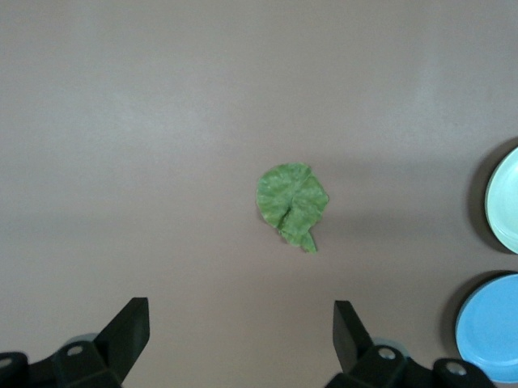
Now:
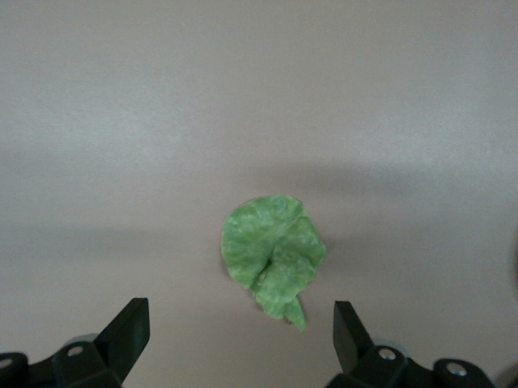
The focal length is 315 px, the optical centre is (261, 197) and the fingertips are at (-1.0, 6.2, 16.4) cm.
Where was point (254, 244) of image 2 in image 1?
[279, 197]
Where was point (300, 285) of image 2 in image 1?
[311, 223]
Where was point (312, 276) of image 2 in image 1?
[320, 217]
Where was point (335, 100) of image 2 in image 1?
[330, 95]
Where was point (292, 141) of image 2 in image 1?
[302, 125]
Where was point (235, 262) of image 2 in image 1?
[266, 209]
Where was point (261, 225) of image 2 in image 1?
[282, 183]
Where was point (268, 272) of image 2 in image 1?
[289, 215]
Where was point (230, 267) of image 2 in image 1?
[263, 213]
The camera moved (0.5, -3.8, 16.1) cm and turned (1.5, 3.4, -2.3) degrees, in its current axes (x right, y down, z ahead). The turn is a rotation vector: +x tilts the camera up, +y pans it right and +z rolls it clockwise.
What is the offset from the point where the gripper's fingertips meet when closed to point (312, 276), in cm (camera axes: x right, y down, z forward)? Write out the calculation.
In image 1: (320, 217)
Lens distortion: small
With the camera's turn undone = (320, 217) rotated by (-1.5, -3.4, 2.3) degrees = (300, 227)
Disparity in y = 227 - 276 = -49 px
Pixels from centre = 227 - 197 = 30 px
Depth = (focal length × move down - pixels from centre × move ahead) / disparity = (315 × (-3.8) - 30 × 16.1) / (-49) = (-1197 - 483) / (-49) = -1680 / (-49) = 34.3 cm
Right of the camera = (x - centre x) × depth / focal length = (312 - 261) × 34.3 / 315 = 5.6 cm
Down from the camera = (y - centre y) × depth / focal length = (276 - 197) × 34.3 / 315 = 8.6 cm
From the fingertips = (right, down, depth) - fingertips = (5.6, 8.6, 34.3) - (-1.0, 6.2, 16.4) = (6.6, 2.4, 17.9) cm
Would closing now pinch that exact spot? no
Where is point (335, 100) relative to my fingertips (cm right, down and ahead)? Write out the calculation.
In image 1: (330, 95)
Lens distortion: small
With the camera's turn undone = (330, 95) rotated by (-1.5, -3.4, 2.3) degrees = (314, 108)
Disparity in x = 314 - 335 = -21 px
Pixels from centre = 314 - 261 = 53 px
Depth = (focal length × move right - pixels from centre × move ahead) / disparity = (315 × 0.5 - 53 × 16.1) / (-21) = (157.5 - 853.3) / (-21) = -695.8 / (-21) = 33.1 cm
Right of the camera = (x - centre x) × depth / focal length = (335 - 261) × 33.1 / 315 = 7.8 cm
Down from the camera = (y - centre y) × depth / focal length = (100 - 197) × 33.1 / 315 = -10.2 cm
From the fingertips = (right, down, depth) - fingertips = (7.8, -10.2, 33.1) - (-1.0, 6.2, 16.4) = (8.8, -16.4, 16.7) cm
Would closing now pinch that exact spot? no
